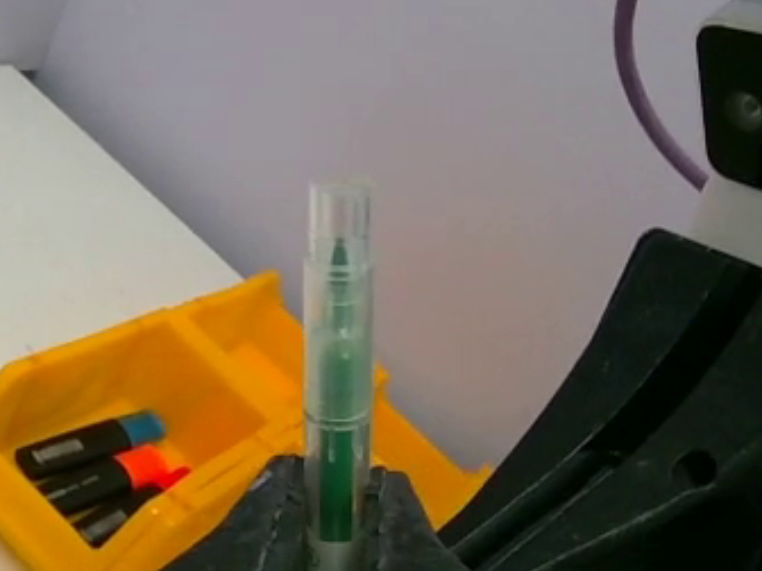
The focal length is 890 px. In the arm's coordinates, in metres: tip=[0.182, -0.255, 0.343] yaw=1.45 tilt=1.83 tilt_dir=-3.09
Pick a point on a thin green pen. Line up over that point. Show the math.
Thin green pen: at (336, 266)
Going straight down, the gripper lands: below the picture
Offset right in the picture ≈ -0.024 m
Offset up in the picture ≈ -0.012 m, after correcting for the viewing angle (in raw pixels, the point is above the landing spot)
Picture right, in the arm's axes = (cos(yaw), sin(yaw)) = (cos(1.45), sin(1.45)) = (0.121, 0.993)
Picture up, in the arm's axes = (-sin(yaw), cos(yaw)) = (-0.993, 0.121)
Move = offset right * picture right + offset up * picture up = -0.024 * (0.121, 0.993) + (-0.012) * (-0.993, 0.121) = (0.009, -0.025) m
New position = tip + move = (0.182, -0.255) + (0.009, -0.025) = (0.191, -0.280) m
Length of the move = sqrt(0.009^2 + (-0.025)^2) = 0.027 m
Already lined up (within 0.02 m)? 0.027 >= 0.02, so no
